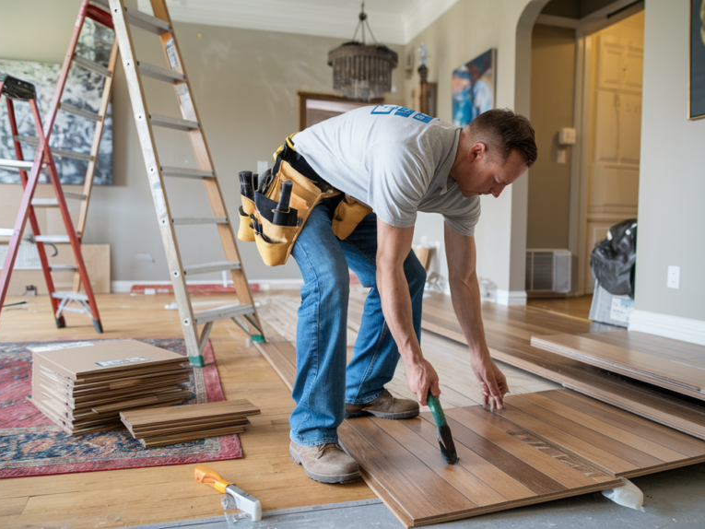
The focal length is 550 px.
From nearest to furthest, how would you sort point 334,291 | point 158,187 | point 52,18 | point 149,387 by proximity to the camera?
point 334,291 < point 149,387 < point 158,187 < point 52,18

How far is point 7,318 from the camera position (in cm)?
379

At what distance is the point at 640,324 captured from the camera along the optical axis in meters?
3.00

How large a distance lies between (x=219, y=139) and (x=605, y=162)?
12.4 feet

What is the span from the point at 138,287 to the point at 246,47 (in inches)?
109

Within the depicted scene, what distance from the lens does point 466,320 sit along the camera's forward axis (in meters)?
1.67

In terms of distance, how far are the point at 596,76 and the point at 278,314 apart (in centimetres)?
340

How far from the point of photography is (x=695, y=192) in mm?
2675

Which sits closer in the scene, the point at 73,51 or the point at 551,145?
the point at 73,51

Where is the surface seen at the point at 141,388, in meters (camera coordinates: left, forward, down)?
(0.72, 1.89, 0.42)

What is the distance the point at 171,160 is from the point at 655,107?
443 centimetres

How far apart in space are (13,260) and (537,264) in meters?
3.81

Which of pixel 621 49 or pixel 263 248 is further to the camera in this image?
pixel 621 49

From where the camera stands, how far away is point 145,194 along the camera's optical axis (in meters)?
5.65

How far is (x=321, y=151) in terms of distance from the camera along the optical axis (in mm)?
1536

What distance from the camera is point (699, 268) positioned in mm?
2655

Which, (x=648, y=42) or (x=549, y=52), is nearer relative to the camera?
(x=648, y=42)

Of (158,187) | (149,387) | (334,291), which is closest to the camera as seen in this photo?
(334,291)

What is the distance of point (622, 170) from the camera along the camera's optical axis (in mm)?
4895

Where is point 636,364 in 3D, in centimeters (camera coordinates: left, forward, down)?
(-103, 199, 36)

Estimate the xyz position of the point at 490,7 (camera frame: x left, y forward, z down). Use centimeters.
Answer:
(-113, 450, -210)

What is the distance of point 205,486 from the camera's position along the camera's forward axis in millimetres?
1382

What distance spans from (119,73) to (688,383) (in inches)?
224
